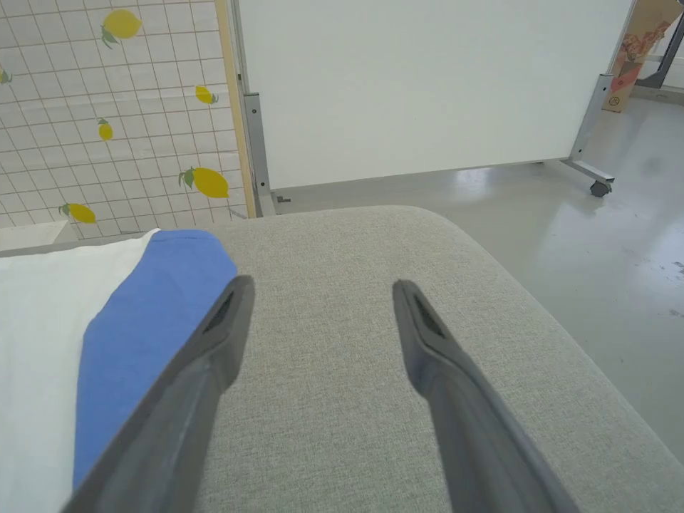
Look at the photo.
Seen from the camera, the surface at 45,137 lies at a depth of 71.4 cm.
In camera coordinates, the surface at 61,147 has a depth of 73.4 cm.
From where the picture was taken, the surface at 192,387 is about 6.8 cm away.
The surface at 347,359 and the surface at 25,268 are 35.3 cm apart.
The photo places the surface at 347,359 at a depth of 27.4 cm.
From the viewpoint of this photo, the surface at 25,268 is 33.7 cm away.
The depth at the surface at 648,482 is 23.0 cm.
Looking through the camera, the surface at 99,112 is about 71.7 cm away.
